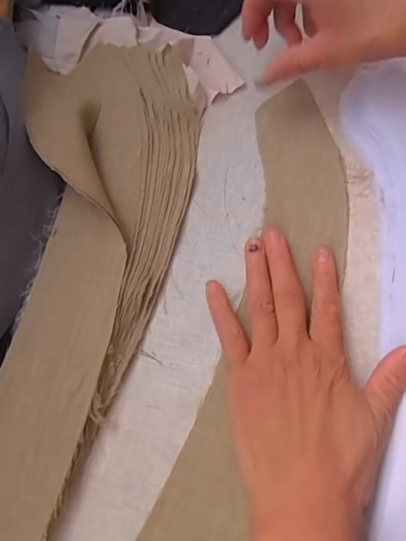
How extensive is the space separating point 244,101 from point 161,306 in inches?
6.93

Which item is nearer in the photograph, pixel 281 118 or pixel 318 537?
pixel 318 537

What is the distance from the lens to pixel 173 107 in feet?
1.101

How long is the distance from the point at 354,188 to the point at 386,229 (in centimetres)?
3.9

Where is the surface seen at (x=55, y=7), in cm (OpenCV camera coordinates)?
(-13.3, -23.7, 38.9)

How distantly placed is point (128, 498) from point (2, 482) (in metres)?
0.068

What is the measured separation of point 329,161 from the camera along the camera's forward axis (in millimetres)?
326

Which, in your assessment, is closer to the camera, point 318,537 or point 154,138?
point 318,537

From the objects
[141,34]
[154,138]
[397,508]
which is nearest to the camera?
[397,508]

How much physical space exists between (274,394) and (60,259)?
161 millimetres

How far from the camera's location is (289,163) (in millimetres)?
330

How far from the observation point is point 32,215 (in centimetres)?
30.9

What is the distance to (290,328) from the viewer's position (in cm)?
27.2

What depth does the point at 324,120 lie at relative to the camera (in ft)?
1.117

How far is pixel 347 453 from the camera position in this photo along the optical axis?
23.9cm

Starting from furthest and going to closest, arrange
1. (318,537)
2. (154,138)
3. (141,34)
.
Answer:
(141,34) > (154,138) > (318,537)

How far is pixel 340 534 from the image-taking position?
0.727 feet

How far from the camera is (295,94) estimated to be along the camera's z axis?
348 mm

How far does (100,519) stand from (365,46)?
12.84 inches

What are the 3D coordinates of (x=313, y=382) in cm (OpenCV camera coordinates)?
(6.1, 6.0, 25.6)

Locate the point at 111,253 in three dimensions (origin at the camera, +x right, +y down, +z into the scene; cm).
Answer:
(-5.9, -1.2, 29.7)

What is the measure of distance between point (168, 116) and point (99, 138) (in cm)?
5.4

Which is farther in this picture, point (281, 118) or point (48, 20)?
point (48, 20)
